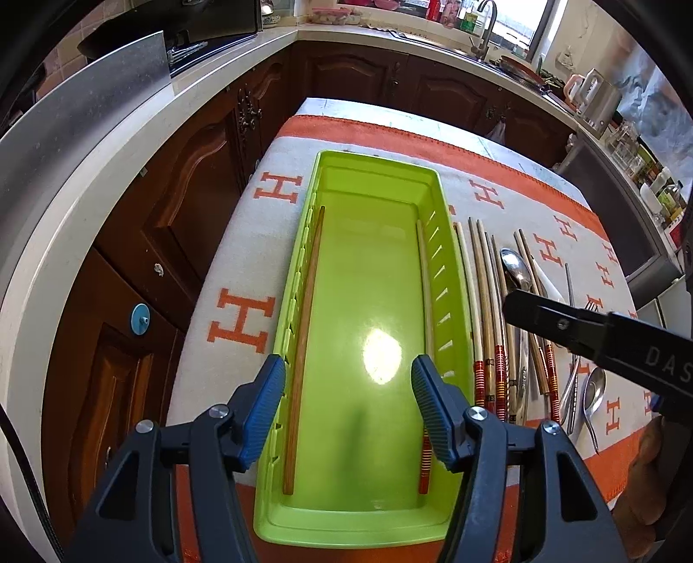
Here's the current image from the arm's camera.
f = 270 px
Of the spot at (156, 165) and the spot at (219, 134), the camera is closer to the spot at (156, 165).
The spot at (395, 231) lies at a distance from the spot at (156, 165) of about 27.7 centimeters.
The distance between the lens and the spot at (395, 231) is 25.0 centimeters.
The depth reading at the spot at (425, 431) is 16.7 centimeters.
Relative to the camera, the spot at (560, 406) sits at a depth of 18.5 centimeters.
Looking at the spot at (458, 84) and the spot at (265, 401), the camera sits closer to the spot at (265, 401).
